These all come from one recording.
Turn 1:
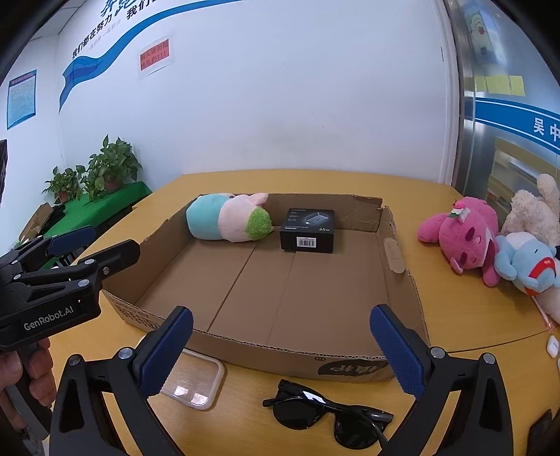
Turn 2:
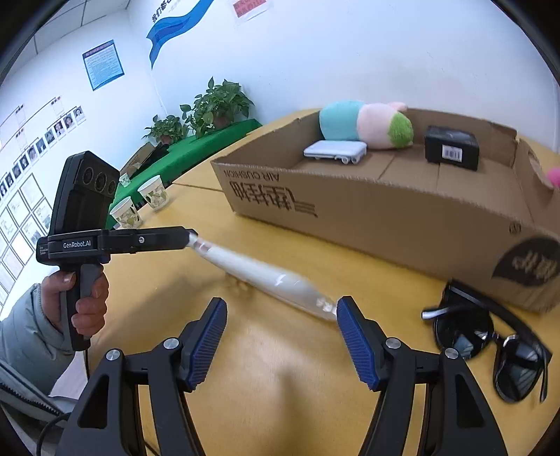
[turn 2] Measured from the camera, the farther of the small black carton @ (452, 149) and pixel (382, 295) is the small black carton @ (452, 149).
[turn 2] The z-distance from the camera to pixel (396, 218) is 14.7 cm.
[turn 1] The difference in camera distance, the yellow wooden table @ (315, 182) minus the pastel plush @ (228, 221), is 33.5 cm.
